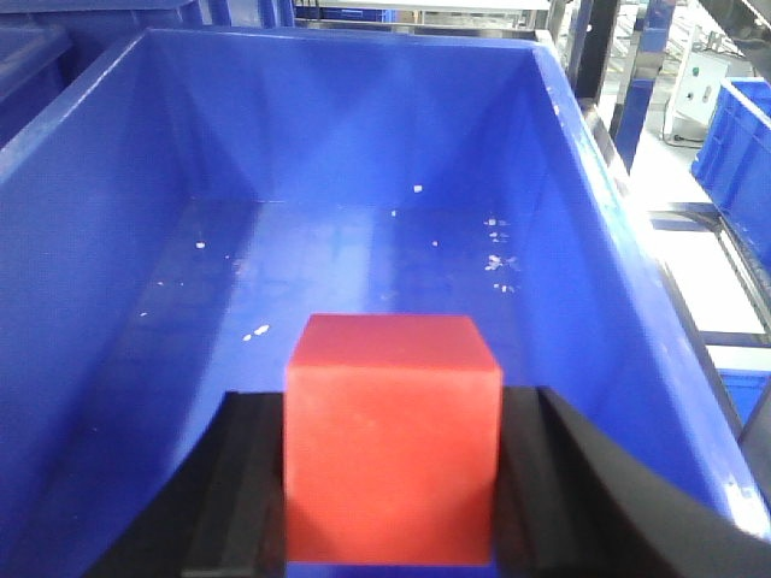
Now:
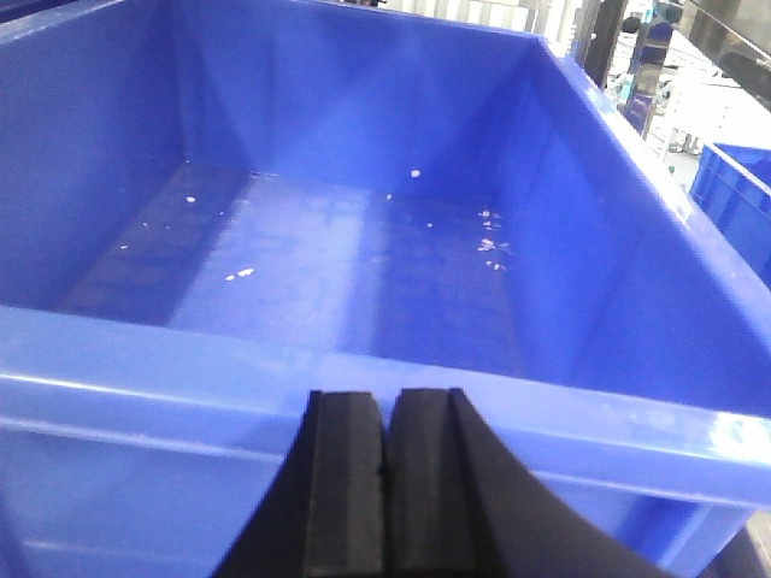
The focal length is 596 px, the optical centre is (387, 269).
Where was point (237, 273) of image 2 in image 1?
[254, 332]
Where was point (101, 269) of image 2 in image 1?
[126, 343]
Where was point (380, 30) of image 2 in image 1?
[368, 58]
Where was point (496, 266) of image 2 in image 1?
[504, 288]
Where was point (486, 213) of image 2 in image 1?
[492, 222]
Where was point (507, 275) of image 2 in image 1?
[516, 297]
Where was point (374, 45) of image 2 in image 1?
[363, 71]
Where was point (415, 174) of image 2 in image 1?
[417, 189]
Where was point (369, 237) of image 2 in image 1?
[377, 269]
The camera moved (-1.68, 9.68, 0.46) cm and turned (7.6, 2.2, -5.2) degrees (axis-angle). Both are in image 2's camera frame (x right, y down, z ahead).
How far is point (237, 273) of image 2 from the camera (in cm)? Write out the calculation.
Match in image 1: (254, 332)
Lens distortion: small
With the camera's turn undone = (254, 332) rotated by (-7.6, -2.2, 5.2) degrees = (218, 401)
Shift in y = 401 - 273 = 128 px
Pixels from centre = 401 - 269 = 132 px
Depth = (focal length · move down - pixels from centre · move ahead) / shift = (596 · 9.68 - 132 · 0.46) / 128 = (5769.28 - 60.72) / 128 = 5708.56 / 128 = 44.6 cm
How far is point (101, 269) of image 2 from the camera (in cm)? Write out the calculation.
Match in image 1: (126, 343)
Lens distortion: small
With the camera's turn undone = (126, 343) rotated by (-7.6, -2.2, 5.2) degrees = (82, 401)
Shift in y = 401 - 269 = 132 px
Pixels from centre = 401 - 269 = 132 px
Depth = (focal length · move down - pixels from centre · move ahead) / shift = (596 · 9.68 - 132 · 0.46) / 132 = (5769.28 - 60.72) / 132 = 5708.56 / 132 = 43.2 cm
